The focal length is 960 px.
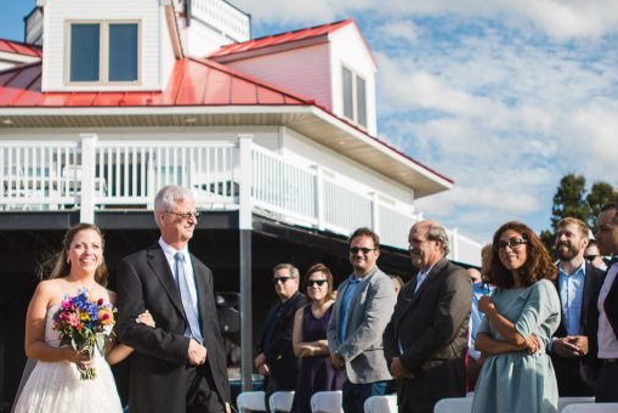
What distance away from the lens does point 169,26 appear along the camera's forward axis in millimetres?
22568

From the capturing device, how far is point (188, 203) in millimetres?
5698

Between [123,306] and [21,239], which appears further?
[21,239]

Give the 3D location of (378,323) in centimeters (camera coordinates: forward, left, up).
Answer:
(776, -56, -95)

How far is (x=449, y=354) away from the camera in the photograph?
648cm

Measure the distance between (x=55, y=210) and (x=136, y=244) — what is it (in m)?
2.09

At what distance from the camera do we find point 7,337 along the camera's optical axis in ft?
80.3

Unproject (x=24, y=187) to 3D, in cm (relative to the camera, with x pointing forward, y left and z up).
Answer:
(1674, 484, 31)

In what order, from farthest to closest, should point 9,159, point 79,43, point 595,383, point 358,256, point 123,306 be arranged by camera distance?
point 79,43
point 9,159
point 358,256
point 595,383
point 123,306

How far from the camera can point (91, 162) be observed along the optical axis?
15.8 metres

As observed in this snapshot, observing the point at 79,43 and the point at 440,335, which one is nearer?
the point at 440,335

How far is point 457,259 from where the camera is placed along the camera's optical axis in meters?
22.7

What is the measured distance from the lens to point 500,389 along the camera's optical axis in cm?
540

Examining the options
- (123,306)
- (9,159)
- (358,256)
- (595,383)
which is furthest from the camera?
(9,159)

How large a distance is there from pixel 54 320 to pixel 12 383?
20681mm

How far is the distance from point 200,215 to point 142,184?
133 centimetres

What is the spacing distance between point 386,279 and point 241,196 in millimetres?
8305

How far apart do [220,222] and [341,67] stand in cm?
973

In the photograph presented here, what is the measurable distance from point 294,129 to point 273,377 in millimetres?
12423

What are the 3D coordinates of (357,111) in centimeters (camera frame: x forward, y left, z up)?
(2552, -129, 250)

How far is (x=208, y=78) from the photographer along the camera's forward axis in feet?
75.6

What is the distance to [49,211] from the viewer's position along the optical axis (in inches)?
638

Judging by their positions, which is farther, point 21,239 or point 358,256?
point 21,239
